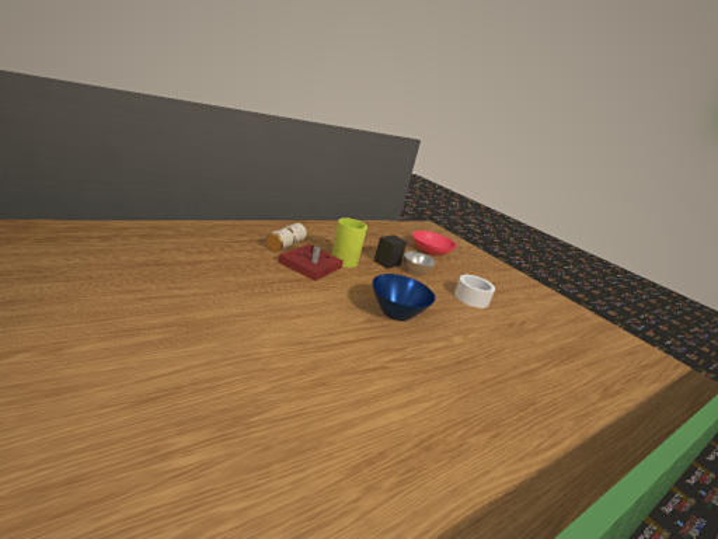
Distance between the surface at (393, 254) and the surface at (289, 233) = 0.30 m
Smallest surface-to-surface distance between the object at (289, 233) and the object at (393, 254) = 0.21 m
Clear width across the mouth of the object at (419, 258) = 0.09 m
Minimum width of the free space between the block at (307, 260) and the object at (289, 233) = 0.03 m
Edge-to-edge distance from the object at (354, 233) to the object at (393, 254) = 0.06 m
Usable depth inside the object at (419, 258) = 0.04 m
